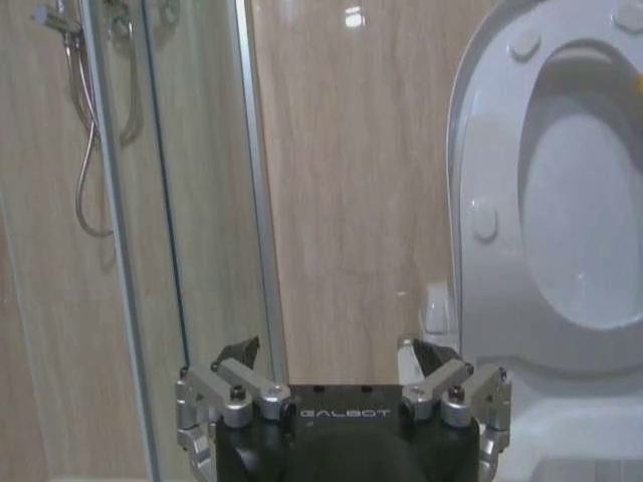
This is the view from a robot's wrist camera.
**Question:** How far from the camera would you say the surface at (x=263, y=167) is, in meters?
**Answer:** approximately 0.870 meters

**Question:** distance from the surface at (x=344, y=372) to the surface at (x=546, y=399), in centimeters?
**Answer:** approximately 48.7 centimeters

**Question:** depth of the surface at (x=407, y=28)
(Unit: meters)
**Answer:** approximately 0.795 meters

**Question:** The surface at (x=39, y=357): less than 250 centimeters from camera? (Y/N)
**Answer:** Y

